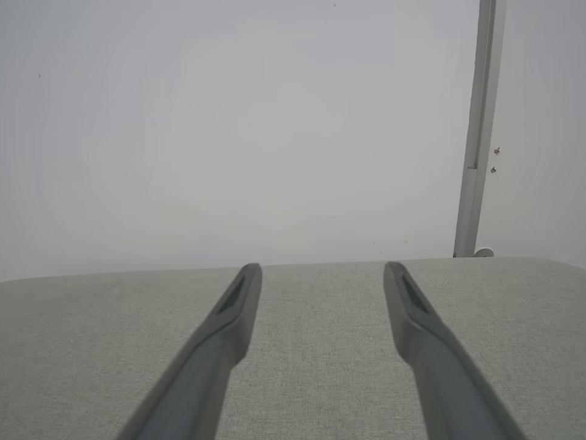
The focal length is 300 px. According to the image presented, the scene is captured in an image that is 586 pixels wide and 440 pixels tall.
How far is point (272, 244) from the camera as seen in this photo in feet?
2.08

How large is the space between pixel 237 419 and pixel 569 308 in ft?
1.20

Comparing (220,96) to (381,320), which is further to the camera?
(220,96)

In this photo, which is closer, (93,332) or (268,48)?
(93,332)

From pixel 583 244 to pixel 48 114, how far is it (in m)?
1.09

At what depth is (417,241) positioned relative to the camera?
591mm

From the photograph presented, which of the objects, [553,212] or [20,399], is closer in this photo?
[20,399]

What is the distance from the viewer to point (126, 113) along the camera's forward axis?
0.56m

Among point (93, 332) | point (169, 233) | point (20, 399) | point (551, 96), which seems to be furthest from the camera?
point (169, 233)

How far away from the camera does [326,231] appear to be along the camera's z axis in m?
0.61

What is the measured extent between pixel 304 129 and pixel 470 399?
517 mm

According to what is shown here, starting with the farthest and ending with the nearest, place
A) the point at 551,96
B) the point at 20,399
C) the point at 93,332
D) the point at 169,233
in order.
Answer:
the point at 169,233 > the point at 551,96 > the point at 93,332 > the point at 20,399

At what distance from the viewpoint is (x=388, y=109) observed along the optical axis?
505 millimetres

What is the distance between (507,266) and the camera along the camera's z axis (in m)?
0.41

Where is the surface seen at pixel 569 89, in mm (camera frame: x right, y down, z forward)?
(484, -230, 476)

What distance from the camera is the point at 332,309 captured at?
34.7cm

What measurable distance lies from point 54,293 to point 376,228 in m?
0.56

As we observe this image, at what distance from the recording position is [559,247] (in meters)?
0.58

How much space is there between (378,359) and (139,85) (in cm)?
57.2

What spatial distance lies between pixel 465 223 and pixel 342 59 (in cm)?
39.1

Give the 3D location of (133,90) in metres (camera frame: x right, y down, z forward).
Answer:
(-0.281, -0.229, 0.546)

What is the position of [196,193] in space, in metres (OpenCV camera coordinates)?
(-0.189, -0.052, 0.608)

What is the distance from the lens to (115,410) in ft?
0.88
